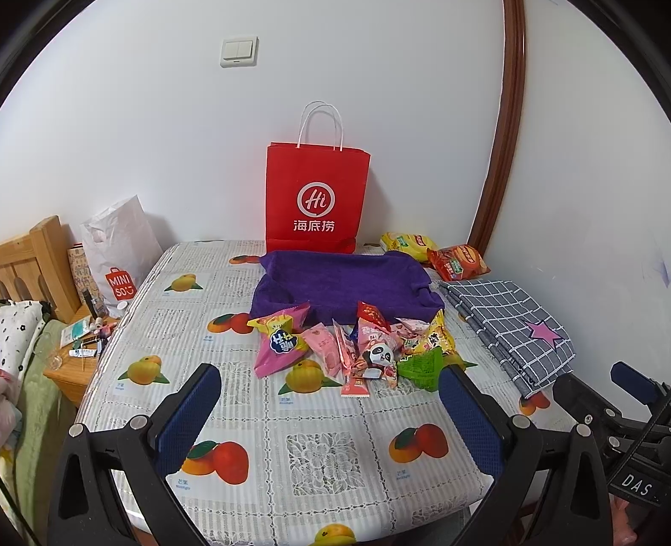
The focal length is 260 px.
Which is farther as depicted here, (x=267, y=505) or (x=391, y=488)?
(x=391, y=488)

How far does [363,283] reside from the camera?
57.1 cm

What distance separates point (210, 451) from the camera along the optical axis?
218mm

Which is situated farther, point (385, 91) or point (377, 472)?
point (385, 91)

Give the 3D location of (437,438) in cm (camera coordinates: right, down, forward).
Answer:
(13.3, 20.8, 26.7)

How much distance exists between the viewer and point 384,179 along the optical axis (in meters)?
0.70

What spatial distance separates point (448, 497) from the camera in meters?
0.19

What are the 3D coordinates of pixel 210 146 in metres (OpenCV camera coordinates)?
(-0.314, -0.328, 0.552)

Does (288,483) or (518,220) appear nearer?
(288,483)

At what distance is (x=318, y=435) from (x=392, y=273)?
428mm

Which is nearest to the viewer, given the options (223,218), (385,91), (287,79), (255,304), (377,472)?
(377,472)

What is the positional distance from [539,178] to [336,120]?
603mm

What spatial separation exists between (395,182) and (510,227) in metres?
0.41

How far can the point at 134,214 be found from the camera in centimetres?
49.5

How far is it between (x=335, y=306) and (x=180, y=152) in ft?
1.83

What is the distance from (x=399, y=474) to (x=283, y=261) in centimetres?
47.2

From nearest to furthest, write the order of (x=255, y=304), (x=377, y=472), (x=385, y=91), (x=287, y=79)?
1. (x=377, y=472)
2. (x=255, y=304)
3. (x=287, y=79)
4. (x=385, y=91)

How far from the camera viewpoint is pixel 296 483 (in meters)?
0.20

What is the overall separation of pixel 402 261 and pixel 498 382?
1.195ft

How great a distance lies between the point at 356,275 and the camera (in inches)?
23.47

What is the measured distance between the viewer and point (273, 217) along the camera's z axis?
58.2 cm

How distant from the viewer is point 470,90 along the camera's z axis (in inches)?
22.35

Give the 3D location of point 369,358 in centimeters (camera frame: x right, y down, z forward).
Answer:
(4.5, 11.2, 32.6)
